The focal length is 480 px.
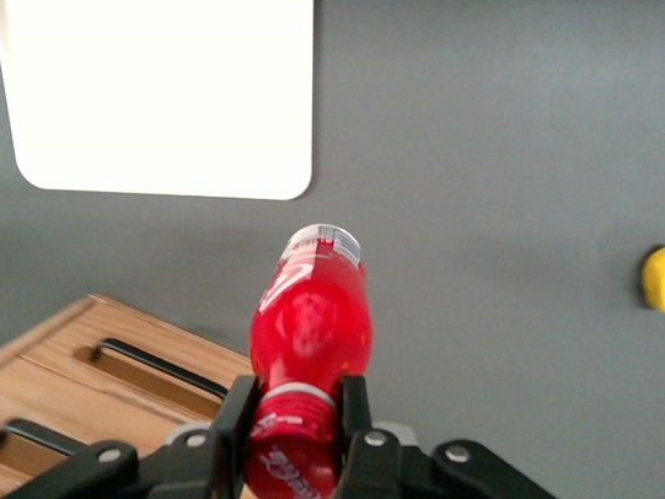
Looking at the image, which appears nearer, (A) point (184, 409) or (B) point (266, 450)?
(B) point (266, 450)

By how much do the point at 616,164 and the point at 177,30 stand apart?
0.521 m

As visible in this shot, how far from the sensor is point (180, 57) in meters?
0.539

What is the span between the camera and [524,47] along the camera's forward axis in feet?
1.662

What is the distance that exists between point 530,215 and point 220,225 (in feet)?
1.237

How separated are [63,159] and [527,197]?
57.3cm

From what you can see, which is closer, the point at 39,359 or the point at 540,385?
the point at 39,359

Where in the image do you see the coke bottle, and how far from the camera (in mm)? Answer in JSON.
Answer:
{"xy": [311, 327], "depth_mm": 163}

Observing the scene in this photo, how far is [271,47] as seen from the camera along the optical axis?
527mm

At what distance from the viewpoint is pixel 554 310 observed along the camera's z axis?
1.948 ft

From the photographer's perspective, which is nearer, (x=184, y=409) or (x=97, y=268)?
(x=184, y=409)

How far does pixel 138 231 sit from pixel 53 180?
0.415 ft

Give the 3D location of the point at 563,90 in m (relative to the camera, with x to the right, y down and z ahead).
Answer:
(0.253, -0.174, 0.516)

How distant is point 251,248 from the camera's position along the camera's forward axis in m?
0.604

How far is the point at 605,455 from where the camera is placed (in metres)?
0.649

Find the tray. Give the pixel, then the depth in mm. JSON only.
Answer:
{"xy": [159, 68], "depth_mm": 544}

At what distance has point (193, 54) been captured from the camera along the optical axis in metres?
0.537

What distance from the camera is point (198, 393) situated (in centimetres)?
53.8

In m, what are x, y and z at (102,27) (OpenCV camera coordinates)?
(-0.267, -0.258, 0.536)
